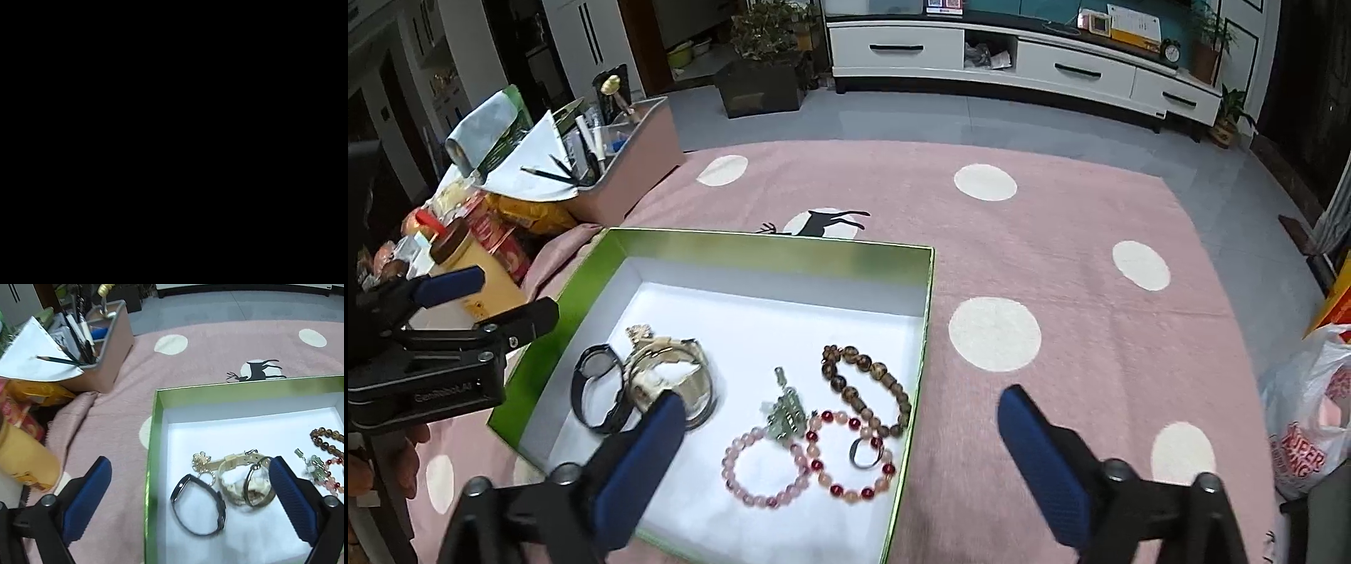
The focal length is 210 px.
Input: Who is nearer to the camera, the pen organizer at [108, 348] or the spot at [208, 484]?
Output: the spot at [208, 484]
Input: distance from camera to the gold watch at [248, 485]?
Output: 19.1 cm
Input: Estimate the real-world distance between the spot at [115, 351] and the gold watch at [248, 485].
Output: 31.6 cm
